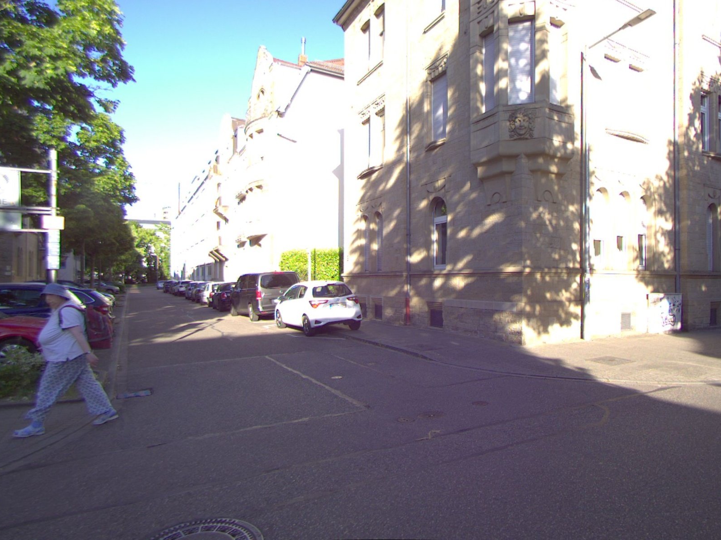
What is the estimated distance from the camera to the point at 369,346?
1024 centimetres

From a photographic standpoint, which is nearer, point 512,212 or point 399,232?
point 512,212

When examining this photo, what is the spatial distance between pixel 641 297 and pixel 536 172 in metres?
5.16

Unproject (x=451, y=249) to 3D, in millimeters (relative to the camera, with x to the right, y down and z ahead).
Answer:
(2558, -563, 12260)

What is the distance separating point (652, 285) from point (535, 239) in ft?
16.5

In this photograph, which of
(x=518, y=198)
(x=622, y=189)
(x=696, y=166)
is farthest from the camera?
(x=696, y=166)

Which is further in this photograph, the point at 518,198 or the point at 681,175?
the point at 681,175

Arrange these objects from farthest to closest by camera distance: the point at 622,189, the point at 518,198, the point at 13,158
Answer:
the point at 13,158 → the point at 622,189 → the point at 518,198

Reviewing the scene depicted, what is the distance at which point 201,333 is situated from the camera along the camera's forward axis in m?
13.4

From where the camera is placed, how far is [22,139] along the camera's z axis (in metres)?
16.3

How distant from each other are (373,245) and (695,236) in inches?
407

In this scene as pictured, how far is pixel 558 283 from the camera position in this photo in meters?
10.6

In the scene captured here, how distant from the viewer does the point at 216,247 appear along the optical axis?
144ft

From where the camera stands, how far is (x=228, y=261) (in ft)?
134

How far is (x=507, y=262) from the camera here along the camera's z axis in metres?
10.3

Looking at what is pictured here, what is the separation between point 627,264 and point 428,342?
644 cm

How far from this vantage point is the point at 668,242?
1288cm

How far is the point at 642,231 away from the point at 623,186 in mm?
1721

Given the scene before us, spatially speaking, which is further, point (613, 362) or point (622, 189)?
point (622, 189)

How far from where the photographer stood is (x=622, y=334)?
11177mm

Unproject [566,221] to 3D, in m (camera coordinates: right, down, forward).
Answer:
(5.14, -1.16, 10.80)

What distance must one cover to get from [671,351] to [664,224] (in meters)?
5.70

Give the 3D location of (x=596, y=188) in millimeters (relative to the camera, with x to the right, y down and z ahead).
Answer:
(6396, -2124, 11677)
